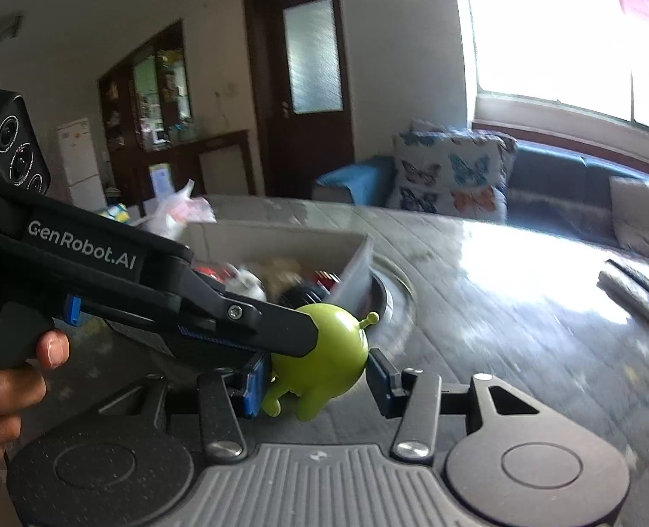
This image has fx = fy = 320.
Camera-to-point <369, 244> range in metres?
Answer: 0.34
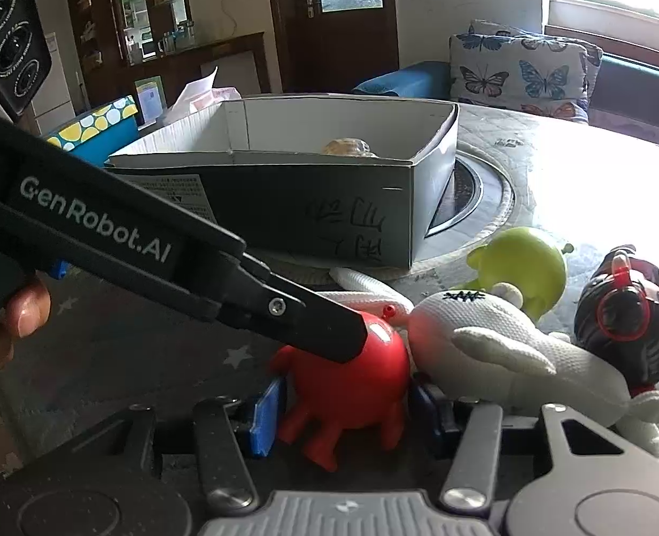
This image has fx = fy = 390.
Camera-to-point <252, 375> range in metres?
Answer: 0.20
